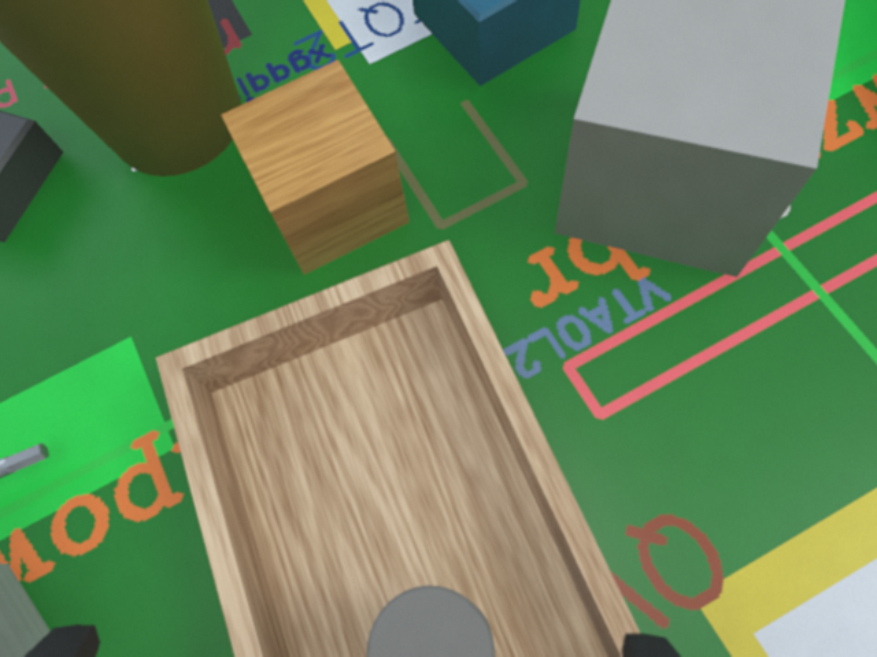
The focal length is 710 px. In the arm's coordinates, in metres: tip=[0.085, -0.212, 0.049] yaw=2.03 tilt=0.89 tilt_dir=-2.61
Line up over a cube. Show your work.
Cube: pixel (321, 164)
Spot straight below the gripper: (399, 631)
Error right in the picture ≈ -0.020 m
Error up in the picture ≈ 0.115 m
Picture right, in the arm's axes = (cos(yaw), sin(yaw)) = (cos(2.03), sin(2.03)) = (-0.443, 0.896)
Picture up, in the arm's axes = (-sin(yaw), cos(yaw)) = (-0.896, -0.443)
Move = error right · picture right + error up · picture up = -0.020 · (-0.443, 0.896) + 0.115 · (-0.896, -0.443) = (-0.094, -0.069) m
Target = tip + move = (0.085, -0.212) + (-0.094, -0.069) = (-0.009, -0.281) m
Length of the move = √((-0.094)² + (-0.069)²) = 0.117 m
Lined up to begin with (within 0.02 m)? 0.117 ≥ 0.02, so no
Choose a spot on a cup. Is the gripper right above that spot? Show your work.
Cup: pixel (128, 71)
Spot straight below the gripper: (399, 631)
Error right in the picture ≈ -0.070 m
Error up in the picture ≈ 0.137 m
Picture right, in the arm's axes = (cos(yaw), sin(yaw)) = (cos(2.03), sin(2.03)) = (-0.443, 0.896)
Picture up, in the arm's axes = (-sin(yaw), cos(yaw)) = (-0.896, -0.443)
Move = error right · picture right + error up · picture up = -0.070 · (-0.443, 0.896) + 0.137 · (-0.896, -0.443) = (-0.092, -0.123) m
Target = tip + move = (0.085, -0.212) + (-0.092, -0.123) = (-0.007, -0.335) m
Length of the move = √((-0.092)² + (-0.123)²) = 0.154 m
Lined up (within 0.02 m)? 0.154 ≥ 0.02, so no
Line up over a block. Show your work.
Block: pixel (698, 126)
Spot straight below the gripper: (399, 631)
Error right in the picture ≈ 0.072 m
Error up in the picture ≈ 0.108 m
Picture right, in the arm's axes = (cos(yaw), sin(yaw)) = (cos(2.03), sin(2.03)) = (-0.443, 0.896)
Picture up, in the arm's axes = (-sin(yaw), cos(yaw)) = (-0.896, -0.443)
Move = error right · picture right + error up · picture up = 0.072 · (-0.443, 0.896) + 0.108 · (-0.896, -0.443) = (-0.129, 0.017) m
Target = tip + move = (0.085, -0.212) + (-0.129, 0.017) = (-0.044, -0.195) m
Length of the move = √((-0.129)² + 0.017²) = 0.130 m
Lined up to begin with (within 0.02 m)? 0.130 ≥ 0.02, so no
